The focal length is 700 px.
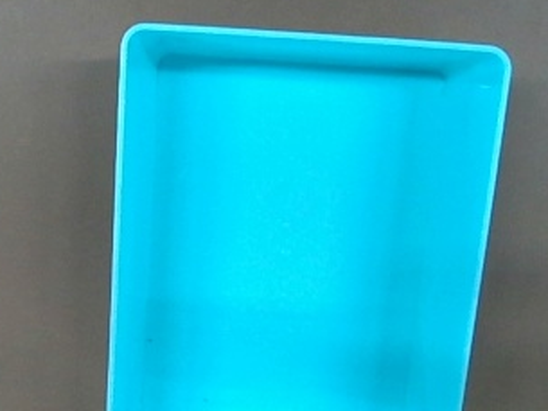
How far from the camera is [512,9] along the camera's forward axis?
1.771 ft

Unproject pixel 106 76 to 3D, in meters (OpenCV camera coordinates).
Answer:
(-0.130, -0.100, 0.533)

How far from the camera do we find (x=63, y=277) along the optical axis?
0.552 m

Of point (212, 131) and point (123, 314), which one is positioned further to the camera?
point (212, 131)

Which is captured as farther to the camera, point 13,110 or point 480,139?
point 13,110

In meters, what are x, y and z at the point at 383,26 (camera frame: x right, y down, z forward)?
(0.080, -0.134, 0.537)

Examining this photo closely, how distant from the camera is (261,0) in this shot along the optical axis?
1.742 feet

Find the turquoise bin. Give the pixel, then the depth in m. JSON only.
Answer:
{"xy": [141, 257], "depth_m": 0.518}

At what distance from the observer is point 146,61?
18.88 inches

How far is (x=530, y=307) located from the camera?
570 mm

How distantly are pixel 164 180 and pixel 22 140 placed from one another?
0.117 m

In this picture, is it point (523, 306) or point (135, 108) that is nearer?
point (135, 108)

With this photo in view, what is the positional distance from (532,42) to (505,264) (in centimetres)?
17.0

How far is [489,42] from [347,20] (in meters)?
0.107

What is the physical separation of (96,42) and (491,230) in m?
0.340

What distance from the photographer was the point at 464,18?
0.539 m

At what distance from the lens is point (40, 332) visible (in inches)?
21.95

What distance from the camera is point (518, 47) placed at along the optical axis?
54.4cm
